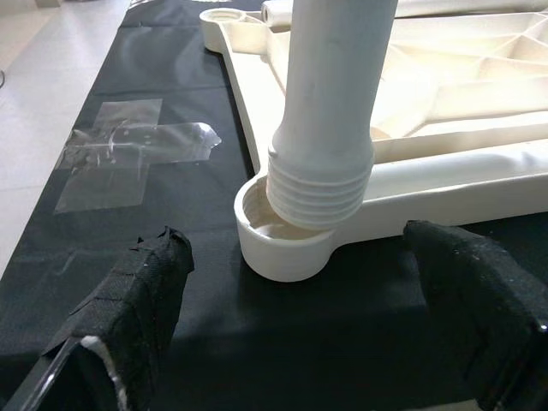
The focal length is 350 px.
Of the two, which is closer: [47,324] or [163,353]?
[163,353]

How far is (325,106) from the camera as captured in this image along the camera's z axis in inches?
4.27

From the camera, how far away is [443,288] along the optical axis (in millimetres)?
83

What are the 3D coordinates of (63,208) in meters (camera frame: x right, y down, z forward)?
(-0.127, 0.001, 0.206)

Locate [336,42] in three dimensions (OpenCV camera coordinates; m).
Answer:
(0.016, -0.044, 0.093)

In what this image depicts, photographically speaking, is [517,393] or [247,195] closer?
[517,393]

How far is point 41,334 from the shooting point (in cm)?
15.3

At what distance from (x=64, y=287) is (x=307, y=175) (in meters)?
0.134

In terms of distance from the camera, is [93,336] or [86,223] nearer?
[93,336]

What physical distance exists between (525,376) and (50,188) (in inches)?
9.73

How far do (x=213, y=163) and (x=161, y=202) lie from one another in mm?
50

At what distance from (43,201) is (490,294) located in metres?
0.233

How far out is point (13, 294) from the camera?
0.545 feet

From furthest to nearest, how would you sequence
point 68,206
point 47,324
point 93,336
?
1. point 68,206
2. point 47,324
3. point 93,336

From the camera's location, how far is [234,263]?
7.22 inches

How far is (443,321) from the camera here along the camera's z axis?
0.273 feet

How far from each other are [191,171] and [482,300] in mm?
198

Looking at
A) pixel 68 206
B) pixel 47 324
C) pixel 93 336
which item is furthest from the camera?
pixel 68 206

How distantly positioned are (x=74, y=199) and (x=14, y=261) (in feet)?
0.154

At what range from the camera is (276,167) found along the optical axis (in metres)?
0.133

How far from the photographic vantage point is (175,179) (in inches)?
9.01

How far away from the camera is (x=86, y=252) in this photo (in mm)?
185

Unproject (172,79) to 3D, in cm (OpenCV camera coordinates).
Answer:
(-11.0, -13.3, 36.5)
